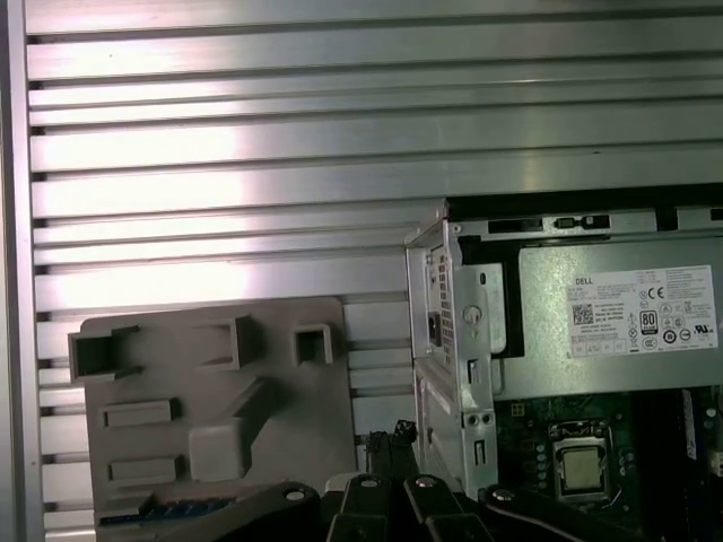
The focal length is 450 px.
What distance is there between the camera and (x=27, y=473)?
0.369 meters

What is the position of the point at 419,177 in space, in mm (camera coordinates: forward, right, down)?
(384, 50, -84)

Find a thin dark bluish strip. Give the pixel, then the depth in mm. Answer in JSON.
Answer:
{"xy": [158, 512], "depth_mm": 349}

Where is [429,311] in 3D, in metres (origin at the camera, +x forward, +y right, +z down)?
(0.356, 0.054, 0.028)

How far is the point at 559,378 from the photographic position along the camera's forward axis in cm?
22.4

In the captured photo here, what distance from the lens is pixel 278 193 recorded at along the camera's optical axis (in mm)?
381

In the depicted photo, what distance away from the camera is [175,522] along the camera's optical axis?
1.130 ft

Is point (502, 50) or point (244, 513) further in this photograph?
point (502, 50)

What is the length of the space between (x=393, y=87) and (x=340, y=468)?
326mm

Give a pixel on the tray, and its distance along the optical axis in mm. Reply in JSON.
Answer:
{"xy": [214, 374], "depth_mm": 368}

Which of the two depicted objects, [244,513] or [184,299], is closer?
[244,513]

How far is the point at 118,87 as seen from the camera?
1.250ft

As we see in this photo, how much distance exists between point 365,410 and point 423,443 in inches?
2.21

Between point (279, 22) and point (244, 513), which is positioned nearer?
point (244, 513)

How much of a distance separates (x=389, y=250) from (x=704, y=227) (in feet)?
0.718

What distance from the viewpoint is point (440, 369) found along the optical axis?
0.313 meters

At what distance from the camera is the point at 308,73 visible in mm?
384

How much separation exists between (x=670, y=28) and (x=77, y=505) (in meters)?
0.658

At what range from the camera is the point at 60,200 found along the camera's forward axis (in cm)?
37.7
